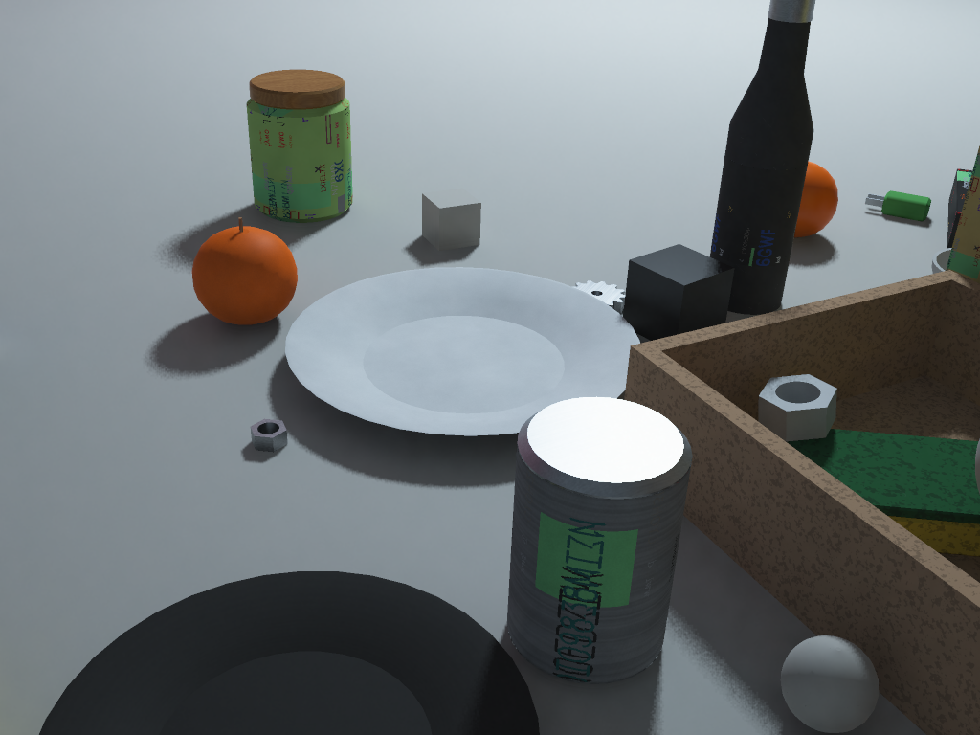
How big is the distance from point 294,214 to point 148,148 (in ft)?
0.90

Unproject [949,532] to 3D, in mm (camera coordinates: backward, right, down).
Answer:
(-542, 239, 86)

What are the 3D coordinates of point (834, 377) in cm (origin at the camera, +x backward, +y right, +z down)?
(-67.3, 22.2, 0.6)

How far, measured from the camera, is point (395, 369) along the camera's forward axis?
27.54 inches

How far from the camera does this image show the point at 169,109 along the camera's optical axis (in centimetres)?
122.9

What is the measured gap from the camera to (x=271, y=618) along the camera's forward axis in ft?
1.58

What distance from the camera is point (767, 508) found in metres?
0.51

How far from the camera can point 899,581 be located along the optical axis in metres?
0.44

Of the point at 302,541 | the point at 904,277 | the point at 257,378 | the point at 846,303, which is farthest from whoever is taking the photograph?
the point at 904,277

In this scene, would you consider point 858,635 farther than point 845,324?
No

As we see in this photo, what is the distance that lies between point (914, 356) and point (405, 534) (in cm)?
37.7

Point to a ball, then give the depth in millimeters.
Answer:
(830, 684), 426 millimeters

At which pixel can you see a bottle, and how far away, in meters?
(767, 165), 0.744 meters

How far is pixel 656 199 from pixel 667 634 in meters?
0.60

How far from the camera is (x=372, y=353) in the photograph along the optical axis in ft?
2.36

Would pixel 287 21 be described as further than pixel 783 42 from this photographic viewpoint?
Yes

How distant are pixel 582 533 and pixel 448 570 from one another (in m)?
0.13

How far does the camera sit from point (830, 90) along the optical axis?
141.7cm

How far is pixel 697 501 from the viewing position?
0.56 m
